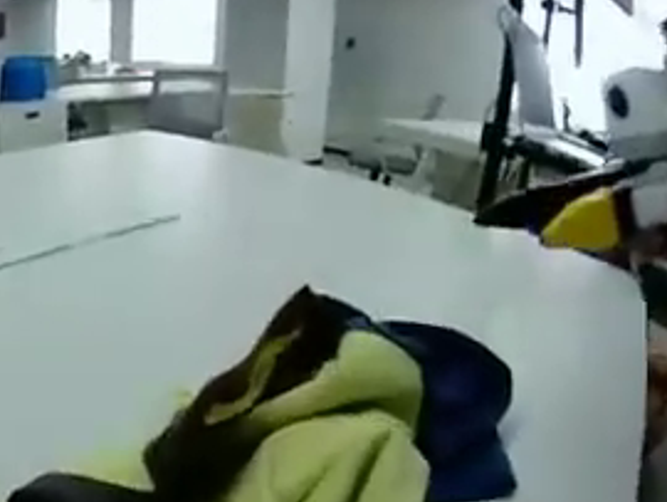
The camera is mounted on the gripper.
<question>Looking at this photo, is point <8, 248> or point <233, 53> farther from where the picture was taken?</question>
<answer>point <233, 53></answer>
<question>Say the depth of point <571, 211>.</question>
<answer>276 millimetres</answer>
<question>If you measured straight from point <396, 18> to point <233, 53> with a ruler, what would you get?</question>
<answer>1746 millimetres</answer>
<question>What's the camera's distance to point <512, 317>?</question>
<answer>517 millimetres</answer>
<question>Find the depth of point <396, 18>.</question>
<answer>5026 millimetres</answer>
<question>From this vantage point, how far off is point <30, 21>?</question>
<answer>6049 millimetres</answer>
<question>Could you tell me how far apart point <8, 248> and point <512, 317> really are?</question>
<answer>545 millimetres</answer>
